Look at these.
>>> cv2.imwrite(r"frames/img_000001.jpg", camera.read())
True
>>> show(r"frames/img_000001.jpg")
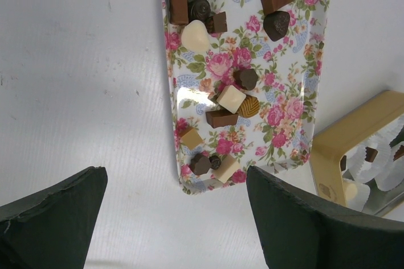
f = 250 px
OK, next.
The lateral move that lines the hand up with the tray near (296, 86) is 16.9 cm to the right.
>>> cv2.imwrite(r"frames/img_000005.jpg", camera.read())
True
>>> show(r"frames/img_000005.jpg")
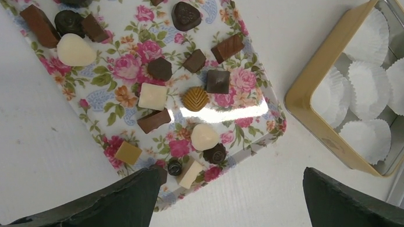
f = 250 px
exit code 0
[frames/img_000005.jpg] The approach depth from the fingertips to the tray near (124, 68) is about 16.2 cm.
